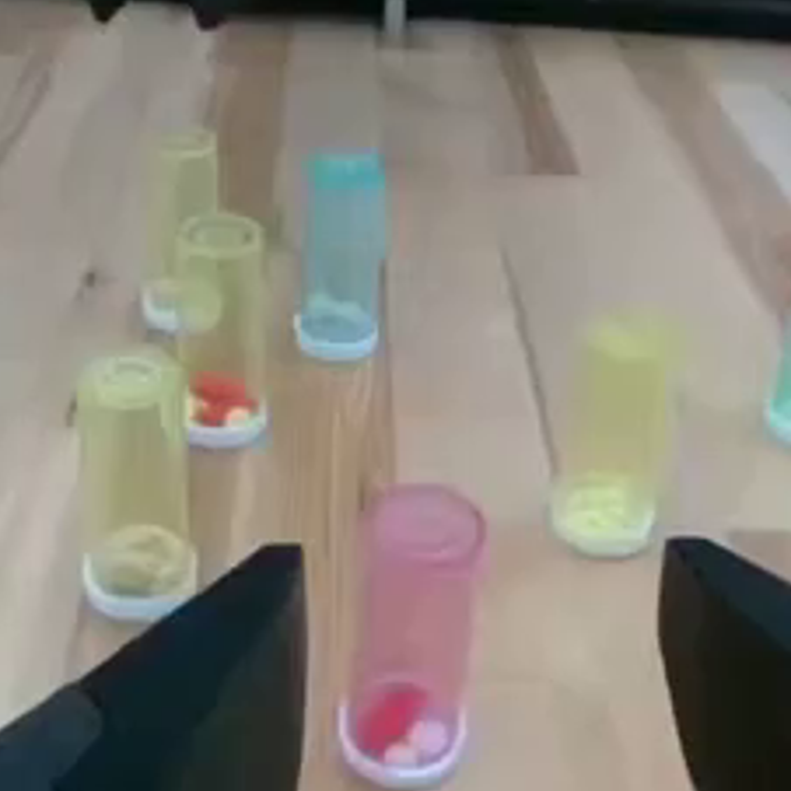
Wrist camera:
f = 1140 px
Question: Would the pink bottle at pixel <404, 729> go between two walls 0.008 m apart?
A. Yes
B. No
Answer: B

